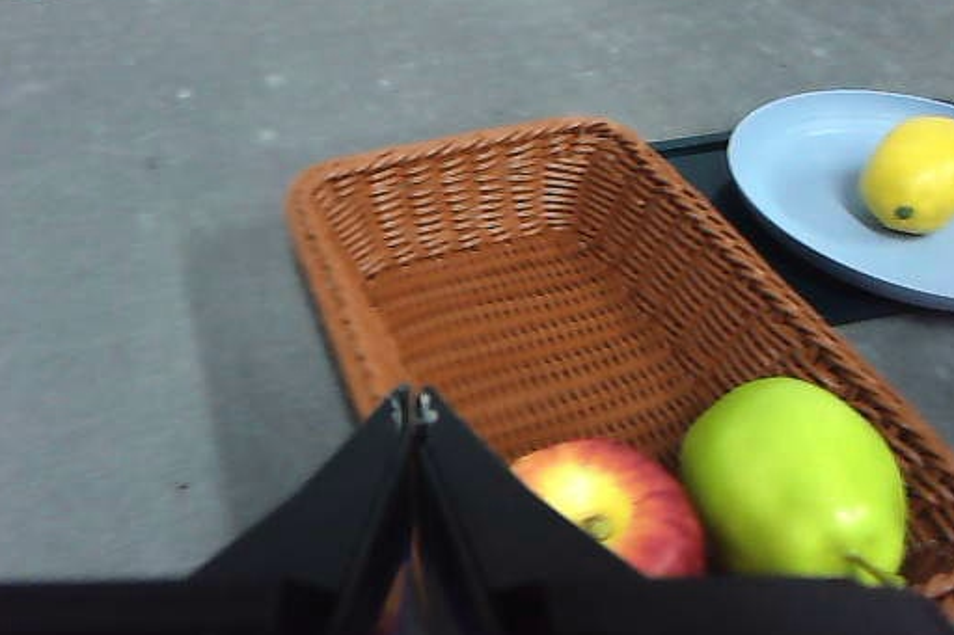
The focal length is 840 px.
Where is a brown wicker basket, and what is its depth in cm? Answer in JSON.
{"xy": [533, 270], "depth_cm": 44.8}
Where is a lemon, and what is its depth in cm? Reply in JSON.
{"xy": [923, 174], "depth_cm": 44.7}
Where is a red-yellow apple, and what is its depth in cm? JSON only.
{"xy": [608, 486], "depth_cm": 27.5}
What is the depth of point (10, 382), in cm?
40.5
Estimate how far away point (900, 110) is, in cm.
54.6
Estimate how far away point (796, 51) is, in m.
0.648
